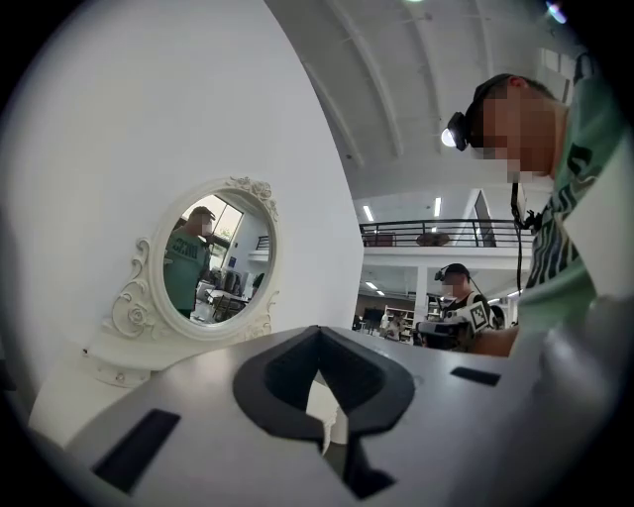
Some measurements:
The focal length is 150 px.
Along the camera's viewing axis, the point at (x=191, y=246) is 44.9 centimeters out.
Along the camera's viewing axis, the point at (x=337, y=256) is 138.3 centimeters out.
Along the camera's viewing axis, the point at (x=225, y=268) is 56.9 centimeters out.
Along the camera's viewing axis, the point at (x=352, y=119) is 382.1 centimeters out.
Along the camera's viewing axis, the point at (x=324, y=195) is 117.2 centimeters out.
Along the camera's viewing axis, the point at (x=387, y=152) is 446.8 centimeters out.
